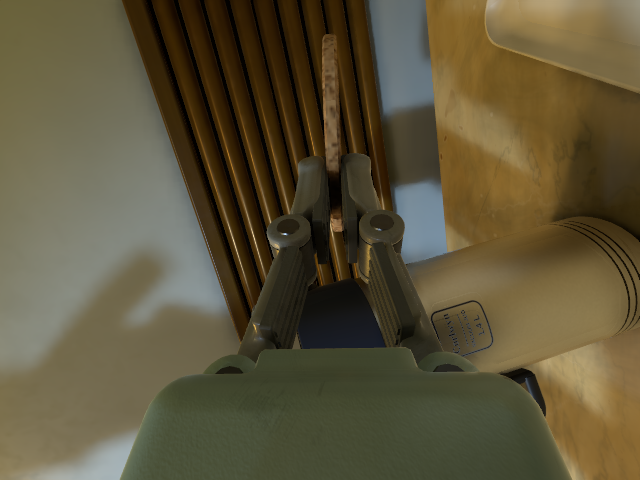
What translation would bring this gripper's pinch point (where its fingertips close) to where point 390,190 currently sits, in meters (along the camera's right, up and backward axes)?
(0.110, 0.063, -0.372)

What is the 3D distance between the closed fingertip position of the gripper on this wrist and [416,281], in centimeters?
11.1

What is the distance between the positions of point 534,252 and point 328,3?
41.0 cm

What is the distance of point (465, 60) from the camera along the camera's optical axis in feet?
1.138

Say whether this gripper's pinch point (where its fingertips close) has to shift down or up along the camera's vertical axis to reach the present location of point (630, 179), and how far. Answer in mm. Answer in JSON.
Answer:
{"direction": "up", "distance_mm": 24}

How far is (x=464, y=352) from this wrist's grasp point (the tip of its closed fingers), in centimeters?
13.9

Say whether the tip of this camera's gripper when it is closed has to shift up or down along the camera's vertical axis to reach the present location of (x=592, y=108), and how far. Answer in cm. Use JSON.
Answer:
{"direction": "up", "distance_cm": 8.0}

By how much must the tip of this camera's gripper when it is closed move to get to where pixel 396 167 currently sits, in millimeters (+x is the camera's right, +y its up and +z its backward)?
(122, 103, -381)

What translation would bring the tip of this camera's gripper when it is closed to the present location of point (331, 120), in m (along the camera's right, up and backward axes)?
(-0.002, 0.028, 0.014)

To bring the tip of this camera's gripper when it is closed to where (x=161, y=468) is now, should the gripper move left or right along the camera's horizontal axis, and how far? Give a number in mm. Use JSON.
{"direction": "left", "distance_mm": 31}

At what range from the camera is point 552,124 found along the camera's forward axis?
0.874 feet

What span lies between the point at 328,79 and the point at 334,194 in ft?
0.150

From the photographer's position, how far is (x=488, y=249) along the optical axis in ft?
0.766

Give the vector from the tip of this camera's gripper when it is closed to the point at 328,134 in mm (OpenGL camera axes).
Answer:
(-3, 23, 12)

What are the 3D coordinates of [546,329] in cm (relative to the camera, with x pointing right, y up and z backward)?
(15.0, -5.9, -20.3)

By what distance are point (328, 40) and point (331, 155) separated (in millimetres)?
52

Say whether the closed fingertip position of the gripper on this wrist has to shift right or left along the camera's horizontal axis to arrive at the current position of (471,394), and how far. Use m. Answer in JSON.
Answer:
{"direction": "right", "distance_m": 0.018}

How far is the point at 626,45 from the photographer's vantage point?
199mm

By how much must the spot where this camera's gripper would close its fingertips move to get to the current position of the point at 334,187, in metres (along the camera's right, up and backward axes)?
(-0.001, 0.003, 0.003)

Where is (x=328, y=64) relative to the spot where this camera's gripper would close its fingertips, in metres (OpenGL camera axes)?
(-0.003, 0.051, 0.011)
